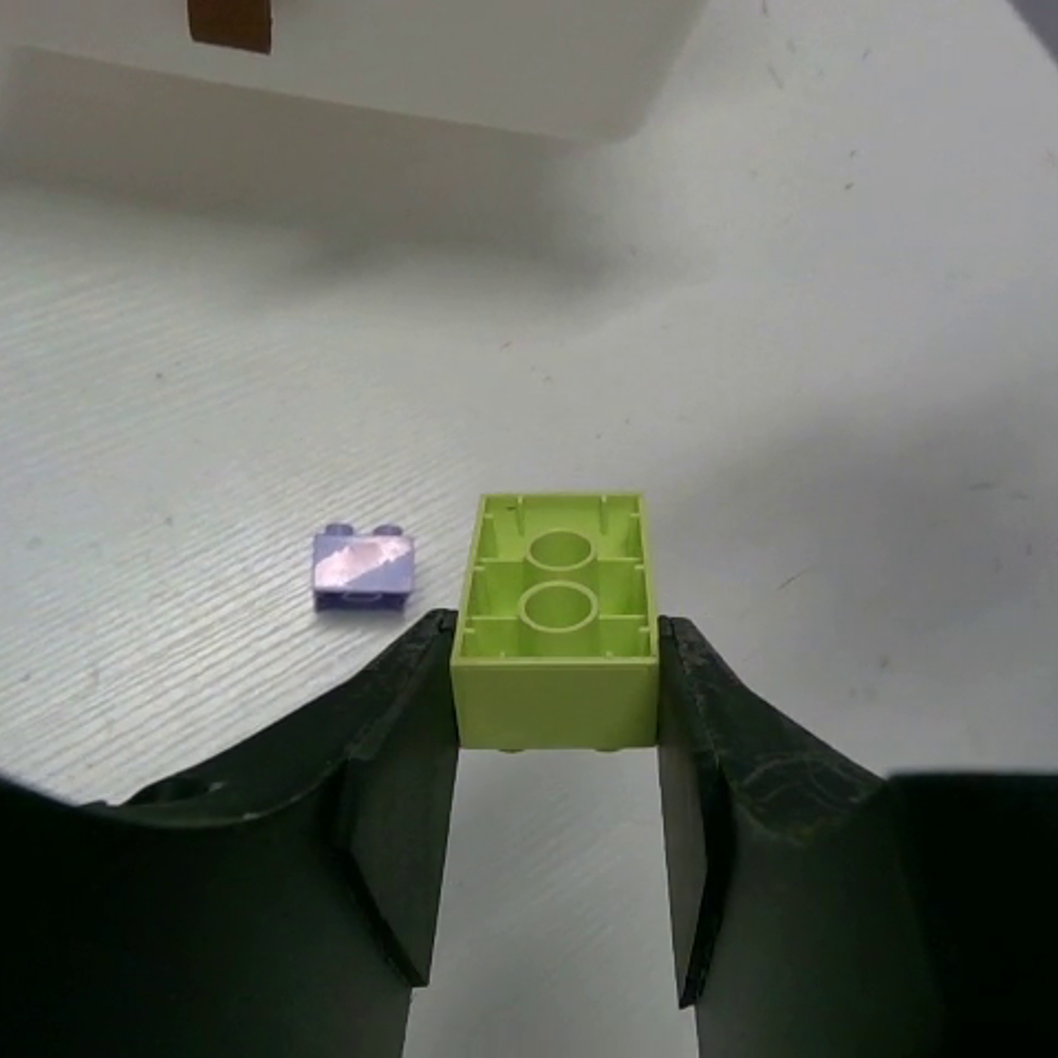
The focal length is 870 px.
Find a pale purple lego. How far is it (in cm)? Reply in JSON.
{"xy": [360, 567], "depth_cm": 27.8}
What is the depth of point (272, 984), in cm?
6.6
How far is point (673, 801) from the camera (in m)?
0.11
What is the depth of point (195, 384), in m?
0.31
